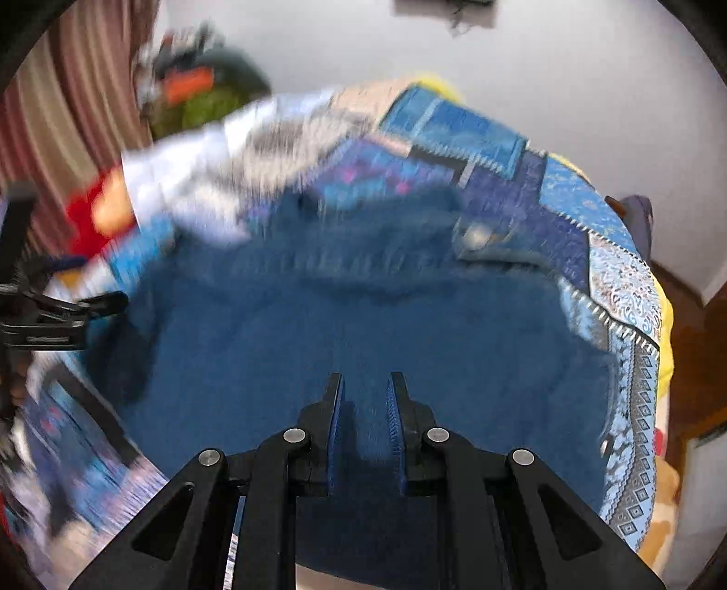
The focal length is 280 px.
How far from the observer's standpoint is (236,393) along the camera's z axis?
20.1 cm

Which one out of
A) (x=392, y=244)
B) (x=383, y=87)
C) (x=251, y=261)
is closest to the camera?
(x=392, y=244)

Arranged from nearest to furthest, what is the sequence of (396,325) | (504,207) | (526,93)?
(396,325), (504,207), (526,93)

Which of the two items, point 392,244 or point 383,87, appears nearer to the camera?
point 392,244

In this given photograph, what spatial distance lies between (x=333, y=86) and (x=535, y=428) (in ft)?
5.067

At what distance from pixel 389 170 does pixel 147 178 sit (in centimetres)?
48.5

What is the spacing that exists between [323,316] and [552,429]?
174 mm

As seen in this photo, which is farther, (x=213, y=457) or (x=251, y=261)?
(x=251, y=261)

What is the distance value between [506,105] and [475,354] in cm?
128.9

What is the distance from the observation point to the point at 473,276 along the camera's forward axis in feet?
0.603

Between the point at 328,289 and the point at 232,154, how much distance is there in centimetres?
45.6

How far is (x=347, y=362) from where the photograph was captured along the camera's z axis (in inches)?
7.12

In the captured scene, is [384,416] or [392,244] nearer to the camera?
[384,416]

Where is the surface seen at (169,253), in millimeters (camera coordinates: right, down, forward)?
(-261, -59, 314)

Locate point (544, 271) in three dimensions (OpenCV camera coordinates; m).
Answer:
(0.126, -0.018, 0.169)

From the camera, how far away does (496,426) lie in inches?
5.67

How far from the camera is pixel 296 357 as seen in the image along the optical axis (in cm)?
19.9

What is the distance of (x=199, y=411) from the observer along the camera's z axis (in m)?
0.194

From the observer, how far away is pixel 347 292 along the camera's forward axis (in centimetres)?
20.6

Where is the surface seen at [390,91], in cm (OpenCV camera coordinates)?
(5.4, -42.4, 47.4)

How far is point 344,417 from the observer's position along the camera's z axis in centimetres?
16.3

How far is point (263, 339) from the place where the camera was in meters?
0.217

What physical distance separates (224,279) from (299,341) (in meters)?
0.117
